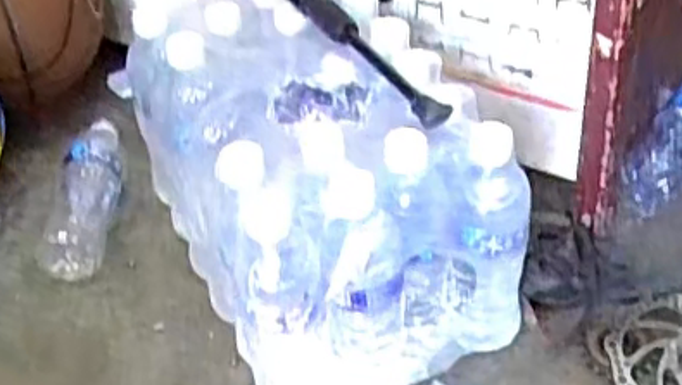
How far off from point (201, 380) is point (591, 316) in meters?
0.35

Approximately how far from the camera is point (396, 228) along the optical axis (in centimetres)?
74.0

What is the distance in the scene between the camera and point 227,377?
0.84 metres

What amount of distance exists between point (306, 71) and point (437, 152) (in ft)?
0.61

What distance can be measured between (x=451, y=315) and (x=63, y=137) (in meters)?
0.52

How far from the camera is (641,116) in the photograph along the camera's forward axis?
3.394 feet

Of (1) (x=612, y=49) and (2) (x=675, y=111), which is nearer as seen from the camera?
(1) (x=612, y=49)

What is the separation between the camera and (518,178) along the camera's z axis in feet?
2.55

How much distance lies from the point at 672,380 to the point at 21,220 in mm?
654

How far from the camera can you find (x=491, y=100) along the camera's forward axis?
99.3cm

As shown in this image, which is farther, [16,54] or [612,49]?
[16,54]

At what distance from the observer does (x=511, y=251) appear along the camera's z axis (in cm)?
78.2

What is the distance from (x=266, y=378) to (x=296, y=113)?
23.6 centimetres

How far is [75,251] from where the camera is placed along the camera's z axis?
92.3 cm

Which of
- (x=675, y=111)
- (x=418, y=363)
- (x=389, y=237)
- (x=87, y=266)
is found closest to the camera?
(x=389, y=237)

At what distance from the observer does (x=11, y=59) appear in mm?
1062

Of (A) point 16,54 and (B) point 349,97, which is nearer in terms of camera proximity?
(B) point 349,97

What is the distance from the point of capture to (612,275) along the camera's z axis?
0.91 metres

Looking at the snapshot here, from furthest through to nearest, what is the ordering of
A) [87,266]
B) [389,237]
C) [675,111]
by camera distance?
[675,111], [87,266], [389,237]

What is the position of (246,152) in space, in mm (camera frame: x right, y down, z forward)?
(-70, -29, 731)

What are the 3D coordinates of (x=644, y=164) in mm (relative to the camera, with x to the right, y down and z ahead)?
(299, -27, 959)

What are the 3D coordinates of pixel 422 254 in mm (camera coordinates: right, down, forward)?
(62, 48, 757)

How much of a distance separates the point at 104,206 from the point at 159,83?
18.5 centimetres
